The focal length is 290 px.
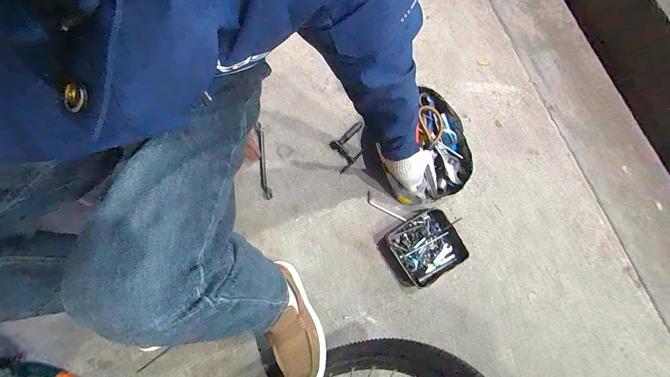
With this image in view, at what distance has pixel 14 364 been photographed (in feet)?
2.284

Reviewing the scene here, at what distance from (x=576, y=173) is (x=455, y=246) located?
40.8 cm

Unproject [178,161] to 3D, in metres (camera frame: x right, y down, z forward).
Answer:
(-0.156, -0.027, 0.290)

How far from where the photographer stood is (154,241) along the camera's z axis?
0.254 metres

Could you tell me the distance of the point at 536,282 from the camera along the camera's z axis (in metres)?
0.722

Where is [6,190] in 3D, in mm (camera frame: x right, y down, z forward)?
(-405, 3, 357)

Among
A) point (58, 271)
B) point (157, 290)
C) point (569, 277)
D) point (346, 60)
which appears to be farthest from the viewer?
point (569, 277)

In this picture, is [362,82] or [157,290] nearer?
[157,290]

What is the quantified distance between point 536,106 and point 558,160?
0.168m

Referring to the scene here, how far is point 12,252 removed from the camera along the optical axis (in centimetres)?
38.6

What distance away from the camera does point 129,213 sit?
25.5 cm

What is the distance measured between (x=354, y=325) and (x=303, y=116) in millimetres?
580

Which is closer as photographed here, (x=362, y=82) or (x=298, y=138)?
(x=362, y=82)

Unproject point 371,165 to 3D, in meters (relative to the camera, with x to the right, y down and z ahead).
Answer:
(0.102, -0.065, 0.804)

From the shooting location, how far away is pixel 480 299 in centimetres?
72.4

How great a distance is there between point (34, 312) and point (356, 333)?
0.604 m

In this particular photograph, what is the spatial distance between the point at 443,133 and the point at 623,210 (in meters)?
0.502

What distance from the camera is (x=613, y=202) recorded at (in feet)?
2.497

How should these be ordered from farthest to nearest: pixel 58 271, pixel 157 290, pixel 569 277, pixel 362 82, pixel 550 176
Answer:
1. pixel 550 176
2. pixel 569 277
3. pixel 58 271
4. pixel 362 82
5. pixel 157 290

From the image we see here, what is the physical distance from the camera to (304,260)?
0.756m

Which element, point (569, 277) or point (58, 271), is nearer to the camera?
point (58, 271)

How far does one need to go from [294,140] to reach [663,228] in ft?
3.256

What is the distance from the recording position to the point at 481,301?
0.722 m
